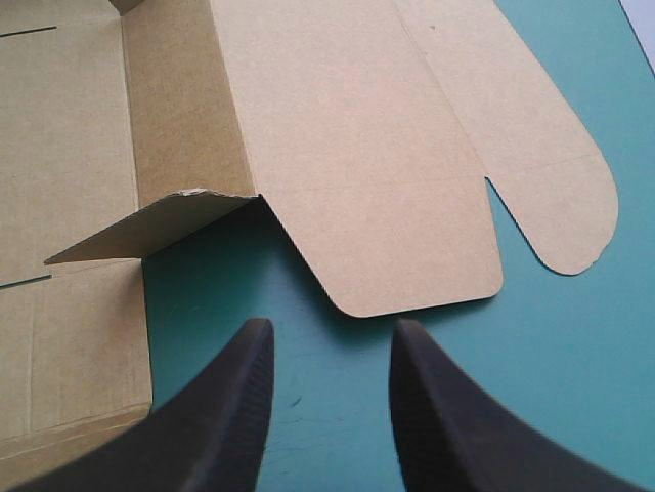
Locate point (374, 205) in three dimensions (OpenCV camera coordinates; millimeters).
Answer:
(34, -12, 361)

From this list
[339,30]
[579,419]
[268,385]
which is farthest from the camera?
[339,30]

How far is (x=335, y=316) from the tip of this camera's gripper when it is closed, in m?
0.217

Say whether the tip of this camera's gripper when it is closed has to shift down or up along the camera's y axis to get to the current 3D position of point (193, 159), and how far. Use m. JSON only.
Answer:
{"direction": "up", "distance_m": 0.079}

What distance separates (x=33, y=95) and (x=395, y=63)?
0.319 metres

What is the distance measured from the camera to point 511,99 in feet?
1.450

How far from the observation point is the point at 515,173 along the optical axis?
0.398 meters

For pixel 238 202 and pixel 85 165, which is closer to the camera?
pixel 238 202

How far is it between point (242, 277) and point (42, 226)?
0.504 feet

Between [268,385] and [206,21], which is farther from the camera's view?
[206,21]

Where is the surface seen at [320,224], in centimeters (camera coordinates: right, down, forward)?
(-0.4, 0.2, 33.7)

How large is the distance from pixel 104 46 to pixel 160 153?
15.7 cm

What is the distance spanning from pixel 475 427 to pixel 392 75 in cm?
41.3

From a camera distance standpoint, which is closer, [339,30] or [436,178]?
[436,178]

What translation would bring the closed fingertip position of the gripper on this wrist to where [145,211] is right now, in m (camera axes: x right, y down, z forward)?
(-0.094, -0.038, 0.139)

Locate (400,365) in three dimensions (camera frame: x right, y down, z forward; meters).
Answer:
(0.016, 0.030, 0.108)

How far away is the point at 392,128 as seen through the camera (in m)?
0.416

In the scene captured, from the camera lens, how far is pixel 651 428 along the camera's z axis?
303 millimetres

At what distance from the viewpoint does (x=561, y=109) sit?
438 mm

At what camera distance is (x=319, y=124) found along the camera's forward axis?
416 millimetres

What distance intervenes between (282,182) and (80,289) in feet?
0.509

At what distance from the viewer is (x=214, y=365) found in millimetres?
95

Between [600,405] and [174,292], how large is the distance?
27.9 centimetres

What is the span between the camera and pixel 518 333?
0.331 meters

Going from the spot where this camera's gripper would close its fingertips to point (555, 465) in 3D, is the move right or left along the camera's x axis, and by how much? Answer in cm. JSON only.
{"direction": "right", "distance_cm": 2.8}

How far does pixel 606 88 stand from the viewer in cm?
45.4

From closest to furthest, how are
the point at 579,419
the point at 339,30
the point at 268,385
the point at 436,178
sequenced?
the point at 268,385
the point at 579,419
the point at 436,178
the point at 339,30
